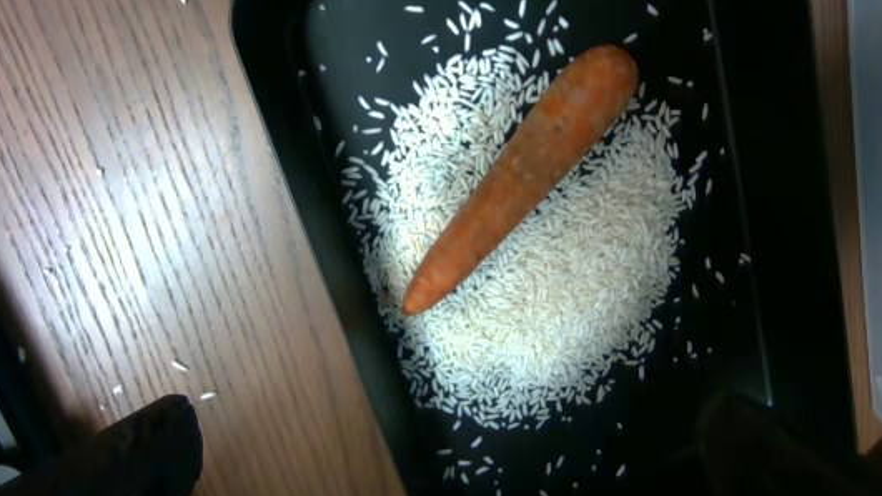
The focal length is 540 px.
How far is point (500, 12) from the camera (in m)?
0.208
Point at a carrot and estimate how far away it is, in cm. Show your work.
Pixel: (581, 105)
Opposite edges: (403, 308), (625, 54)
Apparent size = √((625 − 403)² + (308 − 54)²) = 337 px
True size ≈ 12.9 cm
Depth = focal length × true size ÷ apparent size = 540 × 12.9 ÷ 337 = 20.7 cm
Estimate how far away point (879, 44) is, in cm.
22.4
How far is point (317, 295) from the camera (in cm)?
23.2
